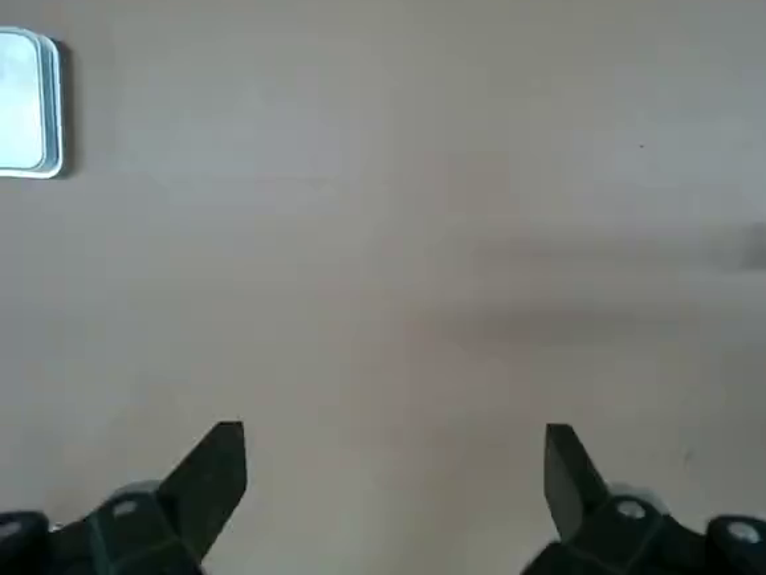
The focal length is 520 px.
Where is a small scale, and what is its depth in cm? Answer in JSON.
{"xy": [27, 121], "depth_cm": 55.0}
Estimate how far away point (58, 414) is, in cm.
61.2
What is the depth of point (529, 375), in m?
0.638
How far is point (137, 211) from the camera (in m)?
0.585
